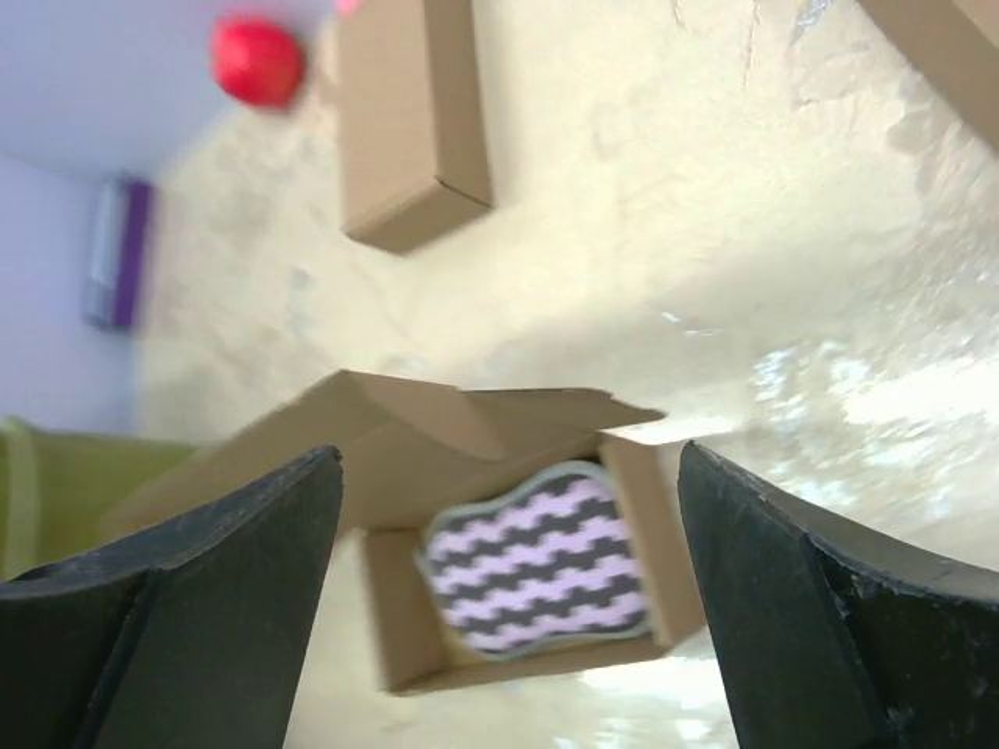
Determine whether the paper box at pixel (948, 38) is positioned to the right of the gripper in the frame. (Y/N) Y
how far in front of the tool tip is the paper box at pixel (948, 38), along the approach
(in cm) Looks like 15.5 cm.
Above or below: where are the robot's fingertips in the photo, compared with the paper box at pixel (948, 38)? The robot's fingertips appear below the paper box at pixel (948, 38) in the photo.
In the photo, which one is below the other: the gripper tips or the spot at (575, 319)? The gripper tips appear below the spot at (575, 319) in the photo.
